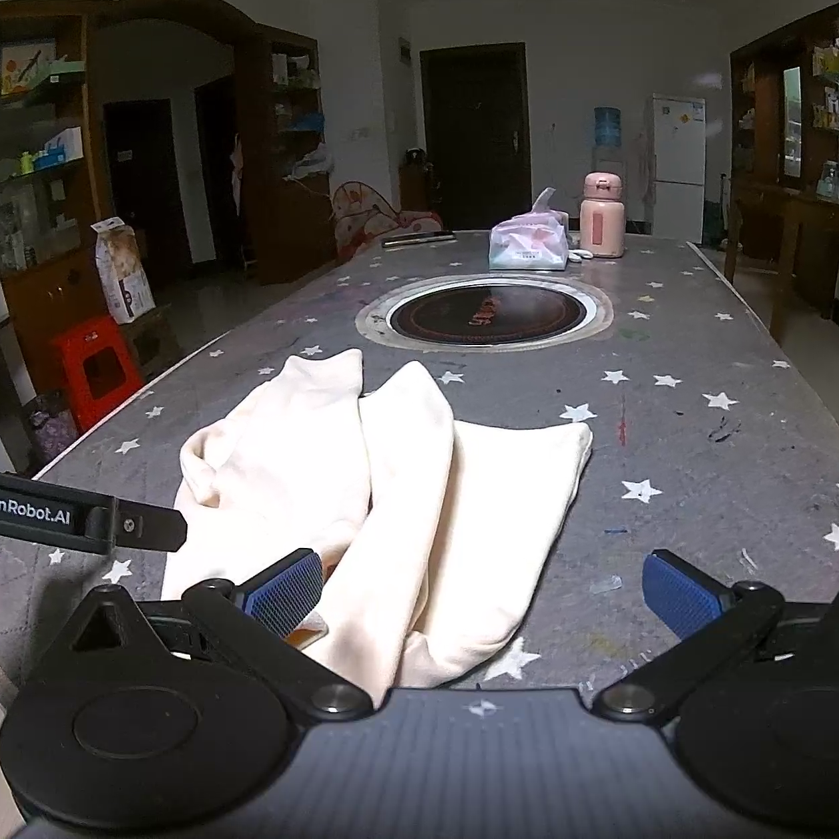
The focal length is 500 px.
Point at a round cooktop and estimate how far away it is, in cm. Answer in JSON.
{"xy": [476, 313], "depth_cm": 59.1}
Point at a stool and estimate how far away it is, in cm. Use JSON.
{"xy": [98, 364], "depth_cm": 158.0}
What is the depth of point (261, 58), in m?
2.657
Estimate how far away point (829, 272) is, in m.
2.404
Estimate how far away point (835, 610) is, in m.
0.067
